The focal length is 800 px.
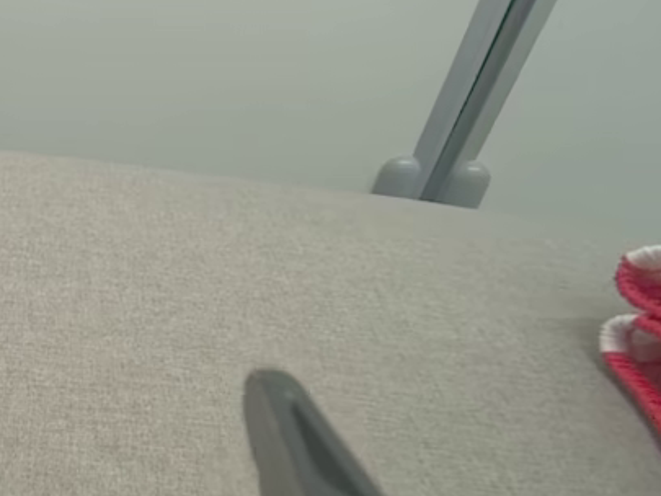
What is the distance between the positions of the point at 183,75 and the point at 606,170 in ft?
1.46

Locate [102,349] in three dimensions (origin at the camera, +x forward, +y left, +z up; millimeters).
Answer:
(274, 79, -35)

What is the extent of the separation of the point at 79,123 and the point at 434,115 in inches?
13.20

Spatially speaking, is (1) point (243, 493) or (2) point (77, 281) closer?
(1) point (243, 493)

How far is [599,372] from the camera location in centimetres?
35.3

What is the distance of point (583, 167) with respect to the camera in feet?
2.98

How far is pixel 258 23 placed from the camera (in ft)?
2.39

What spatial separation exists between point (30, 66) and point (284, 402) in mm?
673

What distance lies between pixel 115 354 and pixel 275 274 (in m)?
0.10

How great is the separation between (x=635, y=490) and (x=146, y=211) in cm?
22.8

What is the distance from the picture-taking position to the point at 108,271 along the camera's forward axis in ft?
1.04

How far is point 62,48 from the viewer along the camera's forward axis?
0.69m

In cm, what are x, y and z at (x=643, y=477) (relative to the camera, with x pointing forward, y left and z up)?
(30.4, -10.5, -8.0)

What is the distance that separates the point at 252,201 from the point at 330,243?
0.06 m

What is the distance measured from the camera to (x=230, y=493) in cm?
23.7

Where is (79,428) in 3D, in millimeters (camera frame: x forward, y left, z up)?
(239, 77, -56)

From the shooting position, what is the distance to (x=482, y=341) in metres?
0.35

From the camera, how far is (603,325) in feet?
1.20

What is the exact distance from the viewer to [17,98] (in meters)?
0.70
